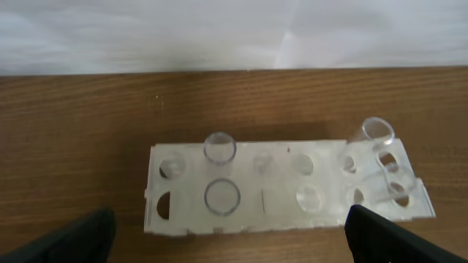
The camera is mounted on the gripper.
Query: how much do we shift the wrist sideways to center the fingers on the rack at pixel column 285, row 185
Result: right by 1.3 inches
Query: If the gripper moves 3 inches in the direction it points, is it still short of the rack at pixel column 285, row 185, or not? Return a boolean.
Result: false
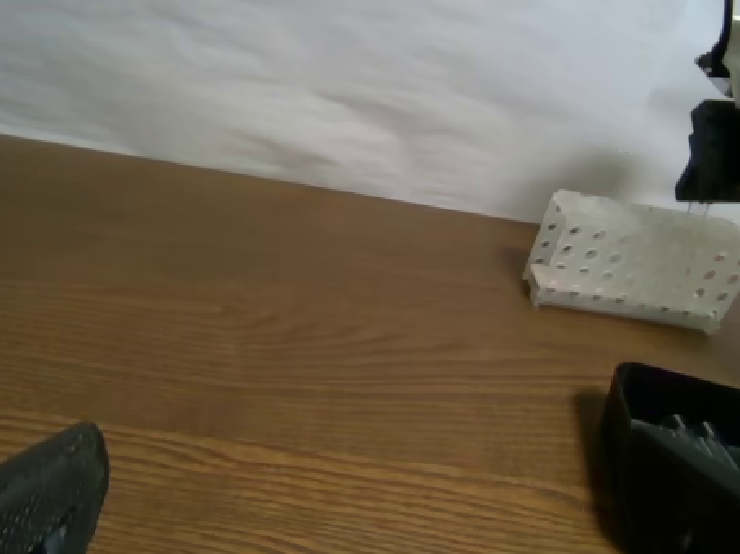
Query: how much do we shift the wrist sideways to center the fingers on the perforated rack at pixel column 639, row 261
Result: right by 8.8 inches
Query: If the gripper moves 30 inches in the direction it points, is it still short of the perforated rack at pixel column 639, row 261, or not? Return a boolean.
Result: false
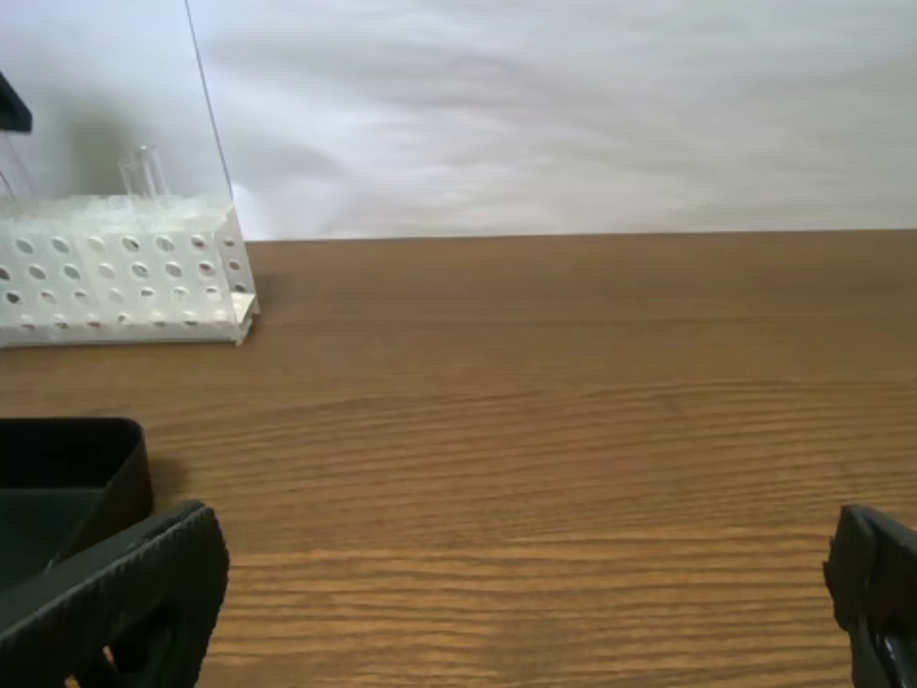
Query: how much do we shift the wrist sideways to center the fingers on the tray at pixel column 21, row 476
Result: left by 10.8 inches
Query: If the gripper moves 6.2 inches in the direction it points, is it still short of the rack at pixel column 98, row 268, or not? Return a boolean.
Result: true
